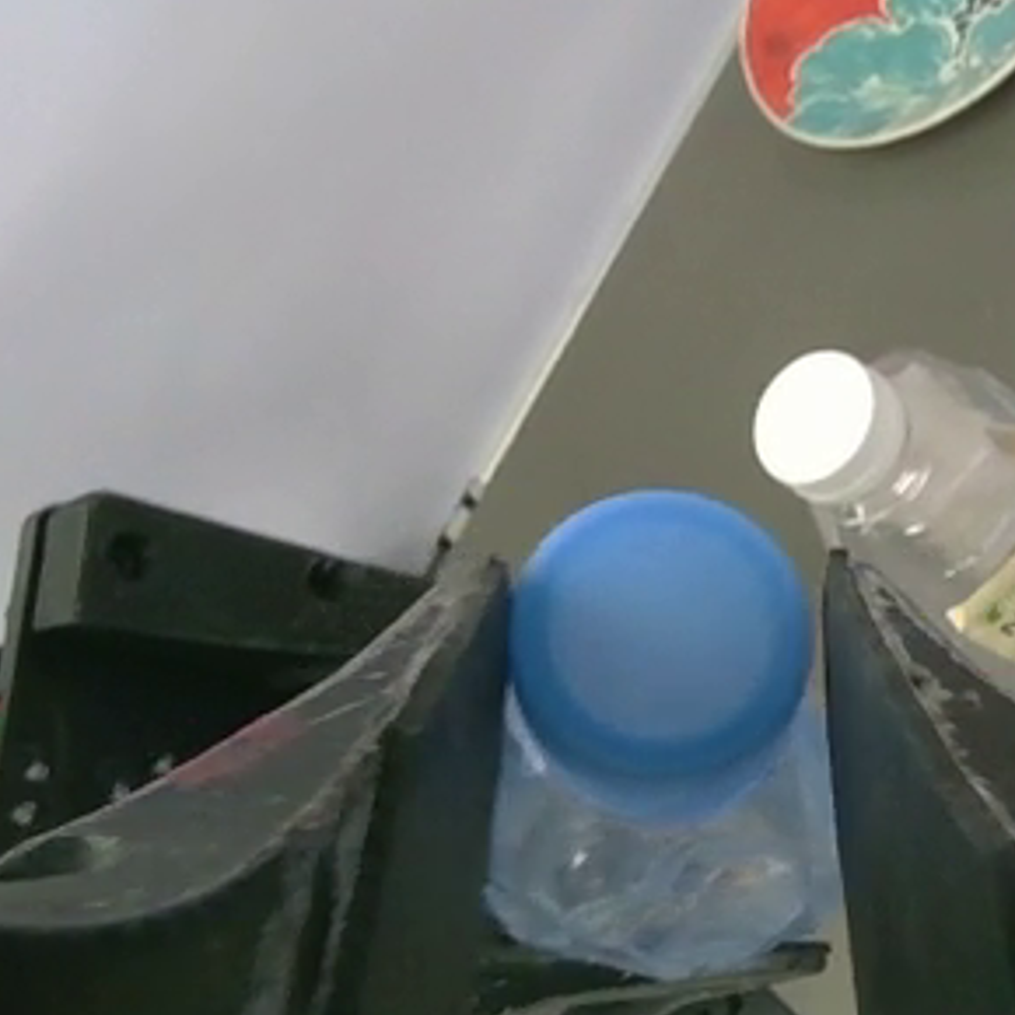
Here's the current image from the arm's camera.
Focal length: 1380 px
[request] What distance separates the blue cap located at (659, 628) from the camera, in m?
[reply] 0.140 m
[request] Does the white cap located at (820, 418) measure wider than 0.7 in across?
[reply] Yes
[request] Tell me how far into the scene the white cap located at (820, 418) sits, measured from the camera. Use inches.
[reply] 14.9 in
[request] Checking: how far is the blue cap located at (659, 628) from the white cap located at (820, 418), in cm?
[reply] 24.2 cm
